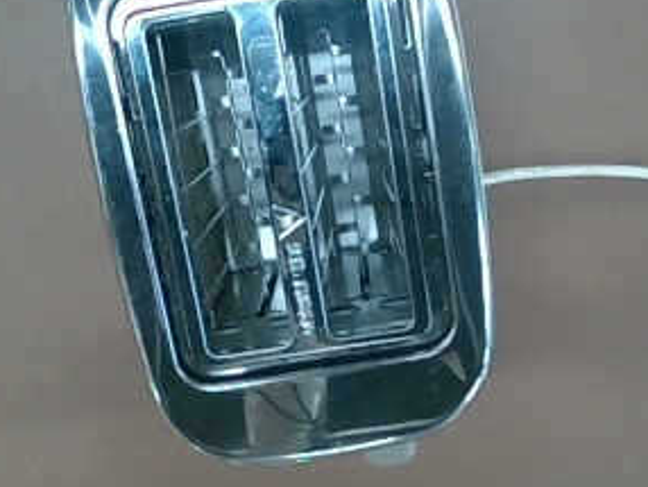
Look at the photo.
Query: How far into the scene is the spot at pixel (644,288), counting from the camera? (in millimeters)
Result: 549
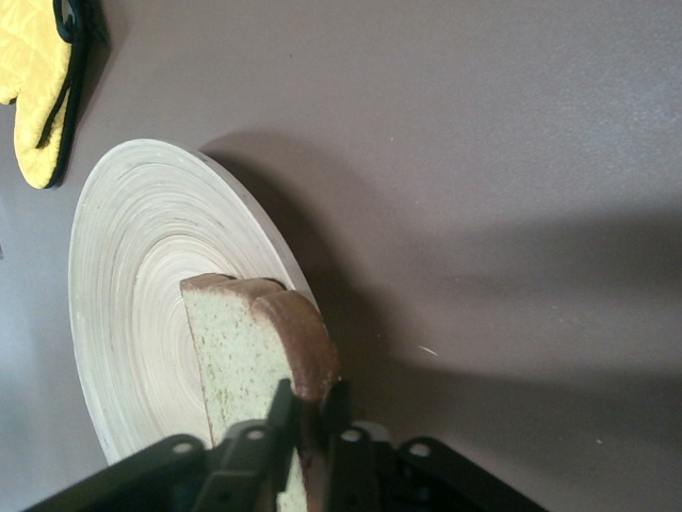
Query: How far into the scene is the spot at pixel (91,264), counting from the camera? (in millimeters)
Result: 329
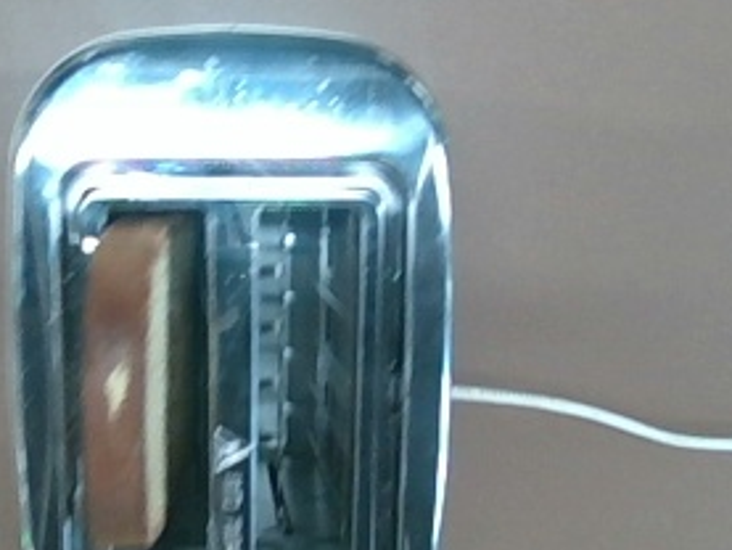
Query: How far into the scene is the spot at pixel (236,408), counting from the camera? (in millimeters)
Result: 354
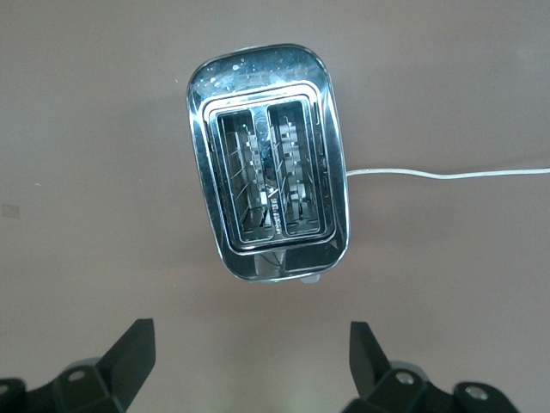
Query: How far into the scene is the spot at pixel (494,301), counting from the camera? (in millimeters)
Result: 573
